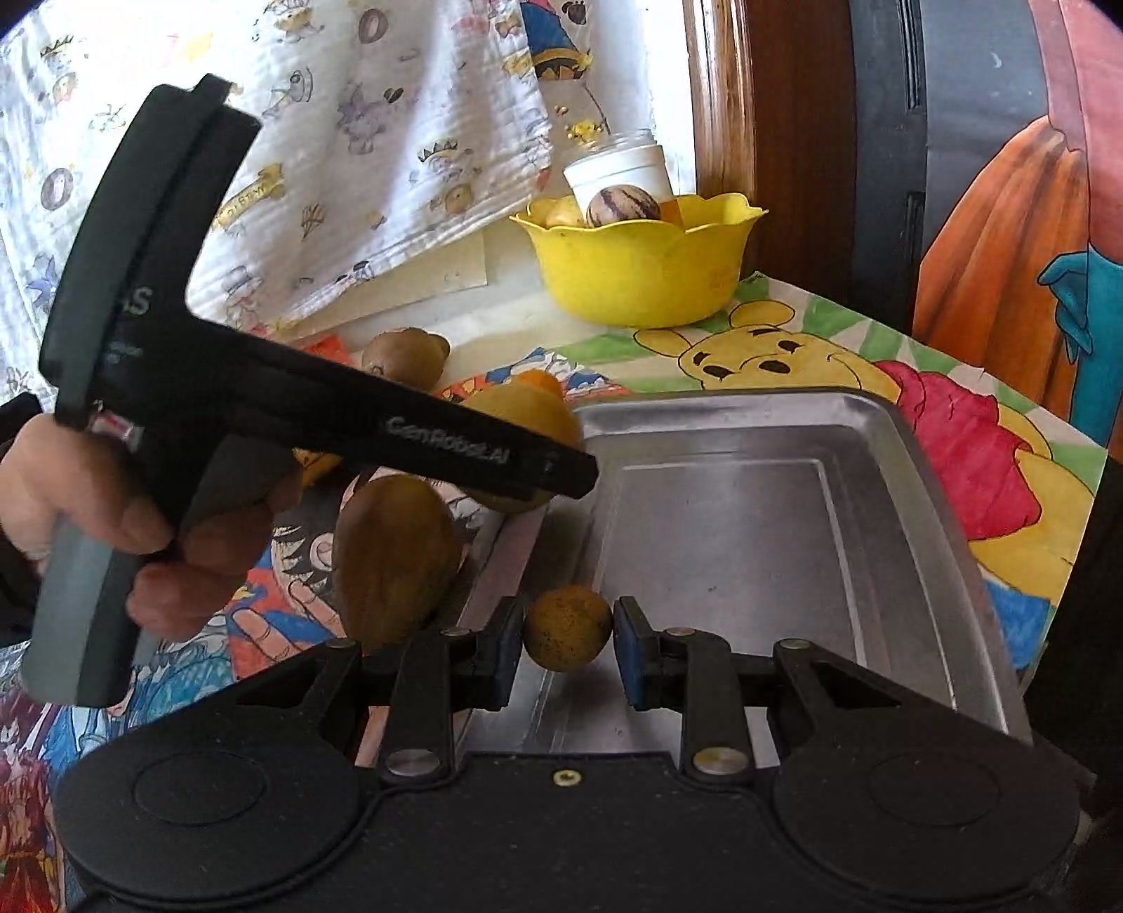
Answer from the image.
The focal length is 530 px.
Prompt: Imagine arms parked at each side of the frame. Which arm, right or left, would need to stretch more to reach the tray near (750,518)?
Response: left

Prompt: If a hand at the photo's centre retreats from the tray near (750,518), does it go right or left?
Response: left

